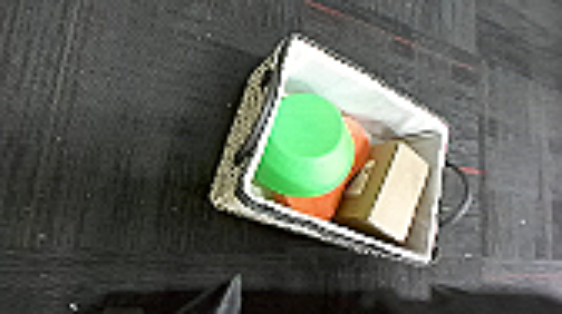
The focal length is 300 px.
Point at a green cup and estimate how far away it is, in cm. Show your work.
Pixel: (306, 158)
Edges: (294, 193), (327, 102)
Size in the image = sqrt((327 - 294)^2 + (193 - 102)^2) = 97 px
Real size ≈ 16.9 cm
Depth = focal length * real size / size in the image = 300 * 16.9 / 97 = 52.3 cm
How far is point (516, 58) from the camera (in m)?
1.05
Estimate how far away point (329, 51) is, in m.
0.48
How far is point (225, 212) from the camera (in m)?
0.57
